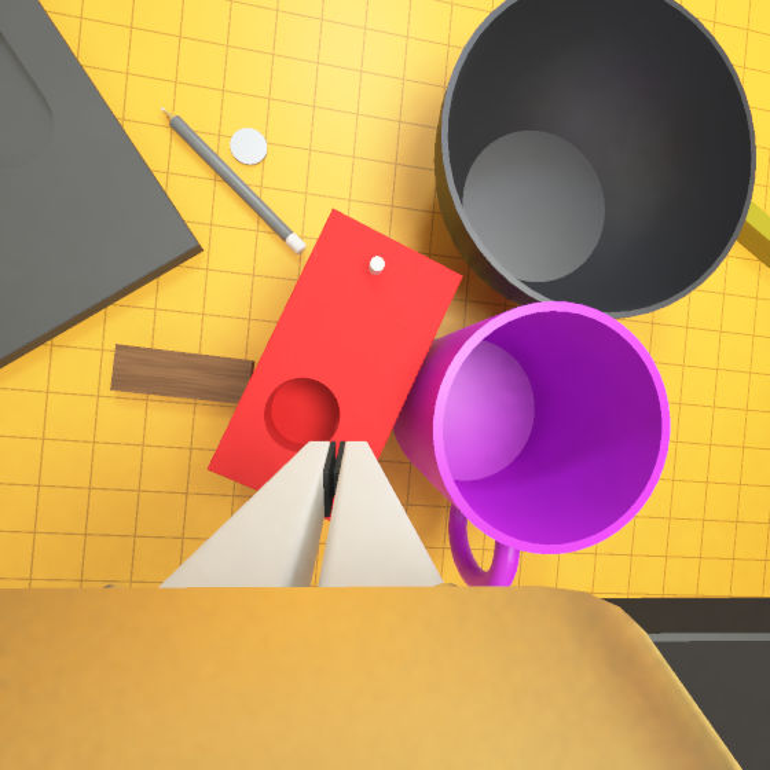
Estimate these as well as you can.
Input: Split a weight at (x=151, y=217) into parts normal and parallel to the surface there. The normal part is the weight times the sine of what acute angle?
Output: About 90°.
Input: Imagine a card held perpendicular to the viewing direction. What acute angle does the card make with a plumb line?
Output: About 82°.
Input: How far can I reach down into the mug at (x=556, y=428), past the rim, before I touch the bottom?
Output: About 4 inches.
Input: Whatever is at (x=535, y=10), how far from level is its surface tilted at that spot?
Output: About 83°.
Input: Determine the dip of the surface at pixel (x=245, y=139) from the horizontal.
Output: About 0°.
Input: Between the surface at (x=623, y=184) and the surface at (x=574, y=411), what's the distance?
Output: About 6 inches.
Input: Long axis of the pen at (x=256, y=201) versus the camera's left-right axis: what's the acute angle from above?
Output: About 45°.
